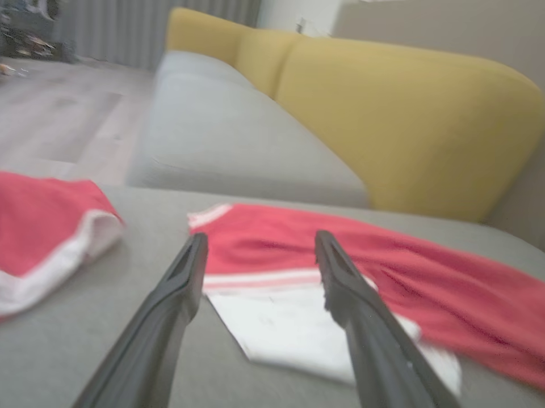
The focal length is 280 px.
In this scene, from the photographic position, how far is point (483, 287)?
0.290 m

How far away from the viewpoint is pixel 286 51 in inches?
60.43

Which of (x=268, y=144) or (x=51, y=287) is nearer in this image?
(x=51, y=287)

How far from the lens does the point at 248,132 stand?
71.2 centimetres

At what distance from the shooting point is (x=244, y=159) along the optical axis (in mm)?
603

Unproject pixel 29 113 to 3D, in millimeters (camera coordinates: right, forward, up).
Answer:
(-1228, 1322, 464)

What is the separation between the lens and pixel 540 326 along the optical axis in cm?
29.8

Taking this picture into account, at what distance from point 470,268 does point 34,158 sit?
1.343 meters

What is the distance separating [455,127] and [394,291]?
499 millimetres

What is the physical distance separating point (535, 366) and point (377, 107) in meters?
0.699

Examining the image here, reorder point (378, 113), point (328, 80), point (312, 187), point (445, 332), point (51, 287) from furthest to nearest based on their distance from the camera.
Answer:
point (328, 80) → point (378, 113) → point (312, 187) → point (445, 332) → point (51, 287)

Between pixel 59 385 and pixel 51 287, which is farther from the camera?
pixel 51 287

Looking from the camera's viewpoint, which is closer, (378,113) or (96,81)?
(378,113)

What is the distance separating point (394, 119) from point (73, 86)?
2.174 metres

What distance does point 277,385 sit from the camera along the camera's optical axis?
7.04 inches

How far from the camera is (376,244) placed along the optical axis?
1.029ft

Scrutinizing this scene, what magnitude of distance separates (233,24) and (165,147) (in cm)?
245.1

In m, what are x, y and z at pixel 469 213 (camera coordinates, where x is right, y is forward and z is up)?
(0.520, 0.748, -0.025)

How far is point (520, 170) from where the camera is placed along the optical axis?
2.332ft

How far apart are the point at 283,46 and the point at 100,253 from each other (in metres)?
1.634

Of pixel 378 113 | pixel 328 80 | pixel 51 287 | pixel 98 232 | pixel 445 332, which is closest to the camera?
pixel 51 287

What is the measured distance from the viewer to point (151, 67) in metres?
3.186

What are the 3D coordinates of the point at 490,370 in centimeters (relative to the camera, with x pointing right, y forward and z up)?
(19.4, 23.9, -14.8)
